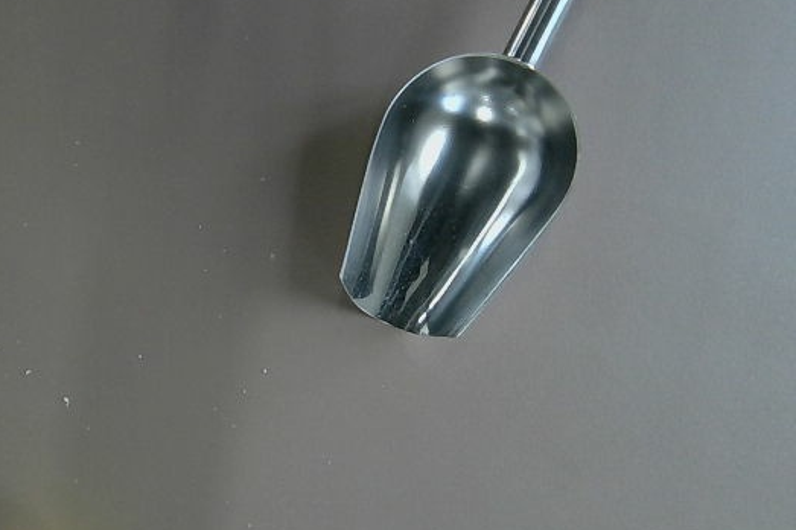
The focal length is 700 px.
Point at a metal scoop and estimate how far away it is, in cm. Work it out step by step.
Pixel: (472, 157)
Opposite edges: (412, 79), (574, 130)
Span in pixels = sqrt((574 - 412)**2 + (130 - 79)**2) = 170 px
Physical span ~ 8.2 cm
Depth = focal length * physical span / span in pixels = 700 * 8.2 / 170 = 33.8 cm
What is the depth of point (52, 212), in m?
0.395
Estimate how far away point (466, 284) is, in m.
0.363
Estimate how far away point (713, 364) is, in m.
0.379
